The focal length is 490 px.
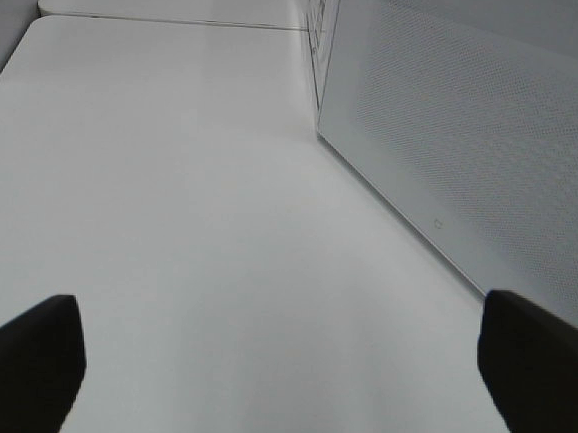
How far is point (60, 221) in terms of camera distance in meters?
0.447

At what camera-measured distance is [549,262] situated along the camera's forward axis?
0.350m

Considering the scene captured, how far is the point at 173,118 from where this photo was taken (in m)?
0.553

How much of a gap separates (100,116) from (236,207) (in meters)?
0.202

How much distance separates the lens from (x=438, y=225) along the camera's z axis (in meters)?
0.437

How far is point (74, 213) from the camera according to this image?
0.454 meters

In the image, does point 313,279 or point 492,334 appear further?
point 313,279

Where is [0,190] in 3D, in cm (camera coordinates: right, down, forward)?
(-27.1, -2.5, 46.5)

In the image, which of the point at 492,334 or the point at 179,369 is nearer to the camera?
the point at 492,334

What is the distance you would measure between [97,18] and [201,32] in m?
0.146

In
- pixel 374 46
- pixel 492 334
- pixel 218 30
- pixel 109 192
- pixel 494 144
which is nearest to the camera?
pixel 492 334

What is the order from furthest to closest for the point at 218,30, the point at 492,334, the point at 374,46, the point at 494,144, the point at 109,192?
the point at 218,30 → the point at 109,192 → the point at 374,46 → the point at 494,144 → the point at 492,334

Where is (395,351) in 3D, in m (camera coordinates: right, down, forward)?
(0.083, 0.105, 0.390)

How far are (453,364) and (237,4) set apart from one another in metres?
0.595

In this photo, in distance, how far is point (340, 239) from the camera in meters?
0.459

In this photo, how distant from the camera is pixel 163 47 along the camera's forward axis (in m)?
0.646

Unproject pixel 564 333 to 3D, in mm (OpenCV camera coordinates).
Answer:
(53, 22, 97)

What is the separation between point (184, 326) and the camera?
0.389 meters

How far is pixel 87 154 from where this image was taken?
0.506 meters

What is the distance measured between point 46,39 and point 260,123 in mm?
319

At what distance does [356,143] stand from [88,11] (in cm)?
45.8

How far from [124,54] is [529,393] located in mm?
635

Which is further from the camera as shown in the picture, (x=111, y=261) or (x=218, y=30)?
(x=218, y=30)
